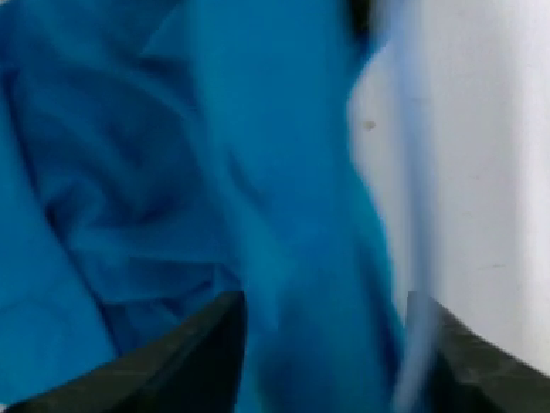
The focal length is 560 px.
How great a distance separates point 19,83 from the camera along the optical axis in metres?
0.306

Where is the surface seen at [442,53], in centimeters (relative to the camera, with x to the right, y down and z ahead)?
(8.6, -7.8, 28.0)

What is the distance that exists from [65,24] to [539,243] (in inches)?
10.57

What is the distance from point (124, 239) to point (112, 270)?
19 millimetres

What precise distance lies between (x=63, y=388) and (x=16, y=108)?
0.830ft

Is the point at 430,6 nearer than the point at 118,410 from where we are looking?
No

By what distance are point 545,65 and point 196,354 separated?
242 millimetres

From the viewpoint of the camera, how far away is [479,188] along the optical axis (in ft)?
0.931

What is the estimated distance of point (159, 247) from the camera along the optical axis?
303mm

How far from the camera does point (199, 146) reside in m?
0.308

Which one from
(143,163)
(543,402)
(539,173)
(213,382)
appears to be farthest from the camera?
(143,163)

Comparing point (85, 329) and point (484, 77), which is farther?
point (85, 329)

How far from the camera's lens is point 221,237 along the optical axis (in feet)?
1.007

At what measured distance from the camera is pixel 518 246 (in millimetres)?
282

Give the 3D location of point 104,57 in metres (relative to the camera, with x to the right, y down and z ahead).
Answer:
(-0.085, -0.075, 0.297)

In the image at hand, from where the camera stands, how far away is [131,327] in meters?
0.314

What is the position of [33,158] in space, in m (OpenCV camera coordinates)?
(-0.123, -0.024, 0.304)

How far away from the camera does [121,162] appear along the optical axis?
0.305 m

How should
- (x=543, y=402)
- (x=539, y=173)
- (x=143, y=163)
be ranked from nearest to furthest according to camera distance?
(x=543, y=402)
(x=539, y=173)
(x=143, y=163)

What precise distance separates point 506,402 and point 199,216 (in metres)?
0.251

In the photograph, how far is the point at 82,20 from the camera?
297 mm

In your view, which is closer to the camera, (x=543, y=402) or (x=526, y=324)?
(x=543, y=402)

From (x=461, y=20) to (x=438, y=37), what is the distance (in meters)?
0.014
